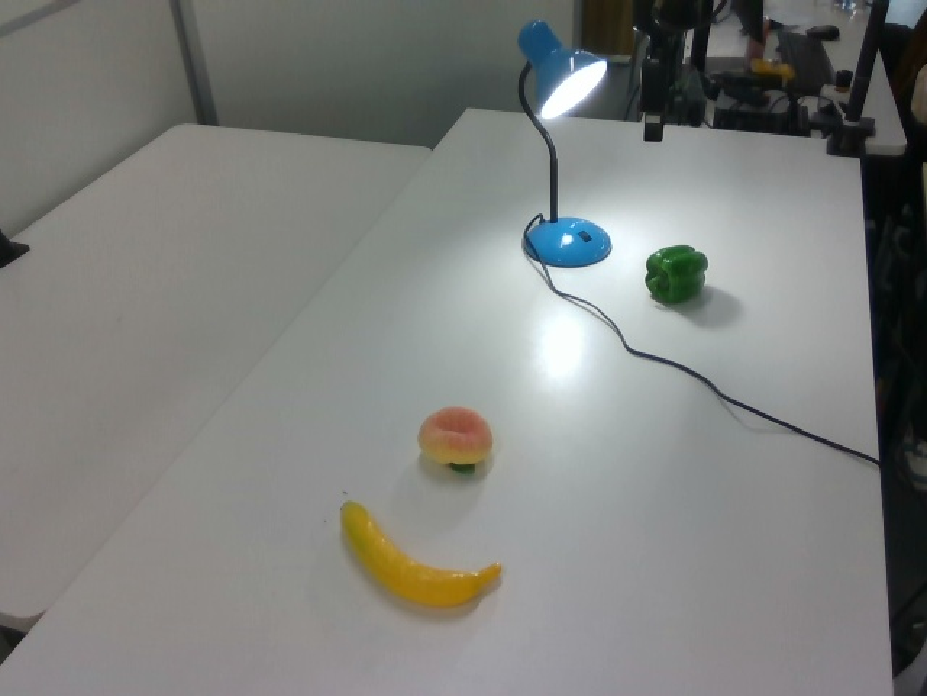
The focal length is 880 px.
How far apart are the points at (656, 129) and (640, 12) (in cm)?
12.8
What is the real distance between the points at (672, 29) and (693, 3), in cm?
3.2
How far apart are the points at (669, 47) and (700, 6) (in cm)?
5.1
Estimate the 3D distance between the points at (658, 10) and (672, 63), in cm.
6.3
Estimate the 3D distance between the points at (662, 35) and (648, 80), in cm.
4.9
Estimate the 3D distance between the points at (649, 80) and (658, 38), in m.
0.046
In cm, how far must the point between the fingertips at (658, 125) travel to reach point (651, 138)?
4.1
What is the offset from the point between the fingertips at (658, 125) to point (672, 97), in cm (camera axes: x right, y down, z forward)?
2.0, -3.6, 1.1
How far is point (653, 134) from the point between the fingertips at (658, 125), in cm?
4.9
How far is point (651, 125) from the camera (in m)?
1.000
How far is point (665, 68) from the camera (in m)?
0.936
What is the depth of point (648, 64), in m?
0.939
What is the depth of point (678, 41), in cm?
99.0
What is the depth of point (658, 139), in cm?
101.5
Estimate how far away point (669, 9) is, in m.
0.929
